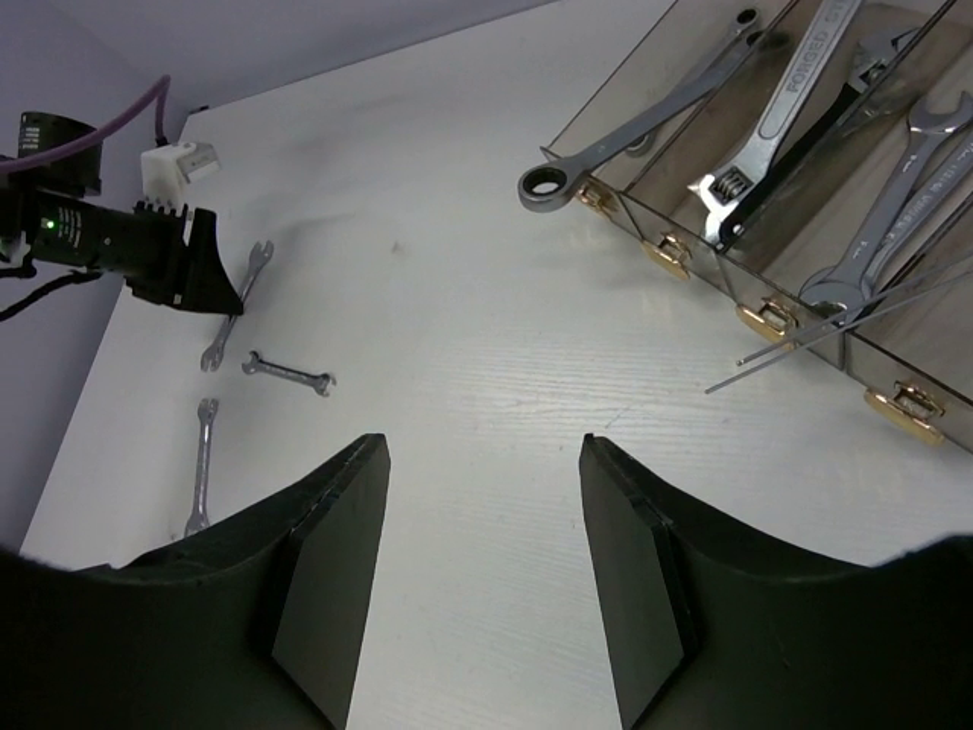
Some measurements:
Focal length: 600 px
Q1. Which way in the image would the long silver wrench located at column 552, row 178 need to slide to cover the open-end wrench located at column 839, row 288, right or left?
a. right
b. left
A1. a

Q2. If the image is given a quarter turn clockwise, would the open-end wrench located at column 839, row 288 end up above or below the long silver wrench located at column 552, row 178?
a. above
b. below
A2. b

